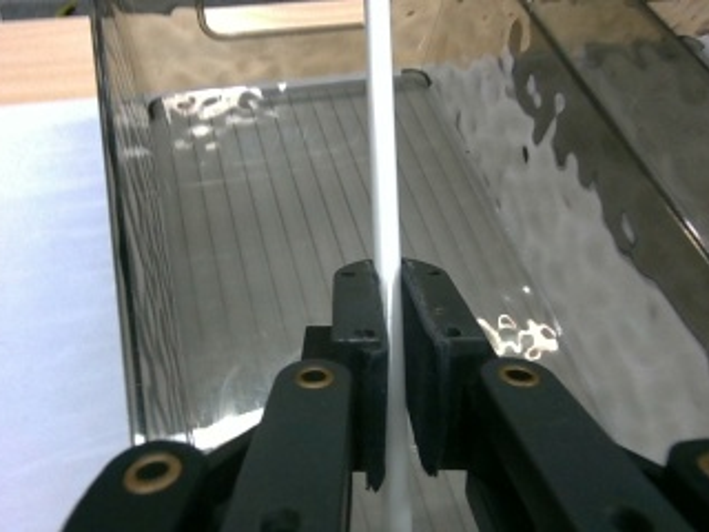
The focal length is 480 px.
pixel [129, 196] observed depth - 0.133m
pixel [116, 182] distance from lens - 0.122m
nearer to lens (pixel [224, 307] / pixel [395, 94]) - Pixel [224, 307]
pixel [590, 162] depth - 0.167m
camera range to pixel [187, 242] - 0.198m
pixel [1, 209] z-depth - 0.193m
